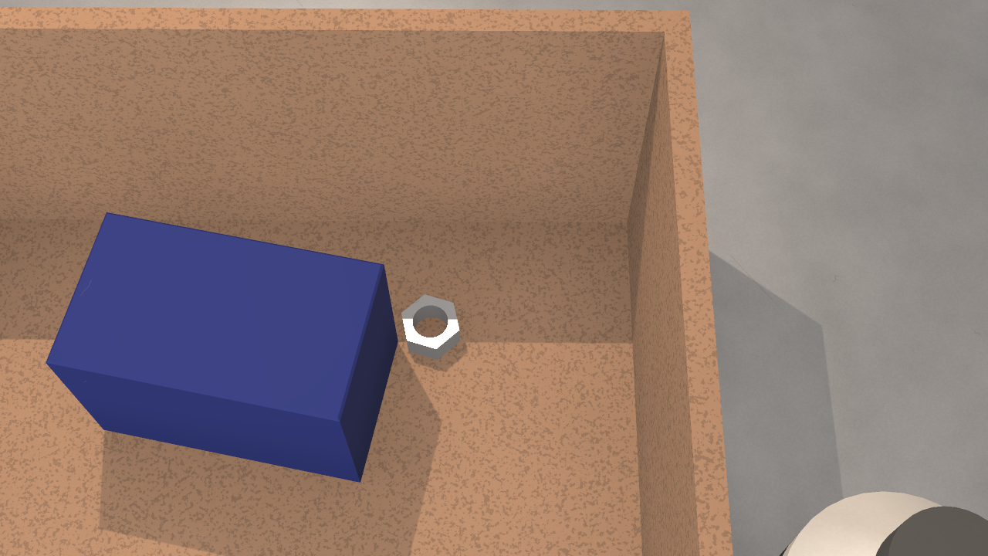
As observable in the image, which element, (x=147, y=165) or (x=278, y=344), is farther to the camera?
(x=147, y=165)

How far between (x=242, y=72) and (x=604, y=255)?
15.5 cm

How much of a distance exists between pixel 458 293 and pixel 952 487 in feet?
0.62

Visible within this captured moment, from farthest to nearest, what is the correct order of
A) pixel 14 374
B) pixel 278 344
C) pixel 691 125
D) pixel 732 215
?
pixel 732 215 → pixel 14 374 → pixel 278 344 → pixel 691 125

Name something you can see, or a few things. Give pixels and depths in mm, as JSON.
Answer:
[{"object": "nut", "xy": [431, 310], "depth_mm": 445}]

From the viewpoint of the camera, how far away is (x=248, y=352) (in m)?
0.38

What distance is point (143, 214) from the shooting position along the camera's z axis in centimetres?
46.5

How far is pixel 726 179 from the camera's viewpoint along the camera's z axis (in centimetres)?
48.0

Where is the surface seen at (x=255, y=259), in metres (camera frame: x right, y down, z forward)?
(-0.076, -0.006, 0.390)

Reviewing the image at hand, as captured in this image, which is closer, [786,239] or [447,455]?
[447,455]

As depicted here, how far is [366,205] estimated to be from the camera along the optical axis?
457 mm

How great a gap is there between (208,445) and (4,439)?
0.245ft

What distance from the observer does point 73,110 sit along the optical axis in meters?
0.40

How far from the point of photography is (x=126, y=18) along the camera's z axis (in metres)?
0.37

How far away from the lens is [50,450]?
42.8 centimetres

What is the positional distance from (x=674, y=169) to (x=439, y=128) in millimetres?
100

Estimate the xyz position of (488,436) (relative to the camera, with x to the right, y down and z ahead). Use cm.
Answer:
(-0.2, 5.6, 42.9)

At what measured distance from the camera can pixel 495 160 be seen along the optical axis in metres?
0.43
